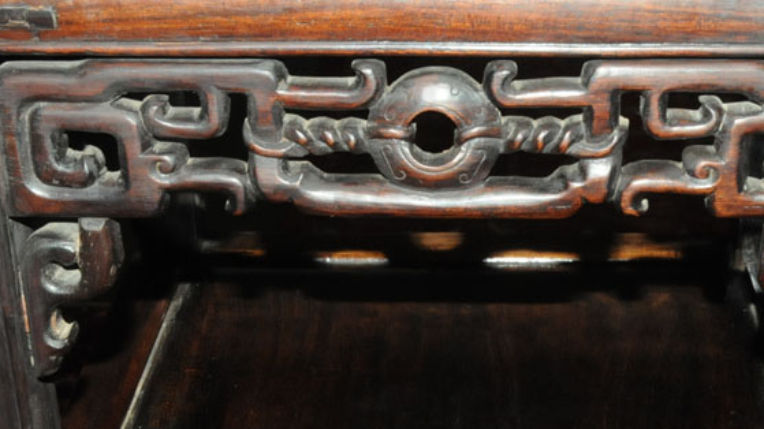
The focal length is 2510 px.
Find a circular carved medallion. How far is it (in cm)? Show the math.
Pixel: (446, 104)
Edges: (368, 120), (502, 141)
Apparent size = √((502 − 368)² + (141 − 120)²) = 136 px
True size ≈ 5.4 cm
Depth = focal length × true size ÷ apparent size = 2510 × 5.4 ÷ 136 = 99.7 cm
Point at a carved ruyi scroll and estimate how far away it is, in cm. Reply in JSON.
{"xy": [308, 129], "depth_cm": 100.0}
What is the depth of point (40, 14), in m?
0.975
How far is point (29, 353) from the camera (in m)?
1.058
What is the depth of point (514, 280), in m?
1.419
